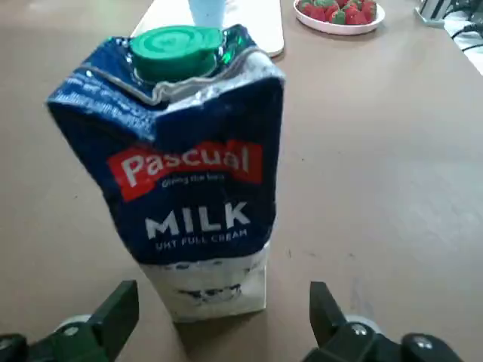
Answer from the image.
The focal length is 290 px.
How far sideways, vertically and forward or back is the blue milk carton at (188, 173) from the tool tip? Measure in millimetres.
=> 12 millimeters left / 63 millimeters up / 39 millimeters back
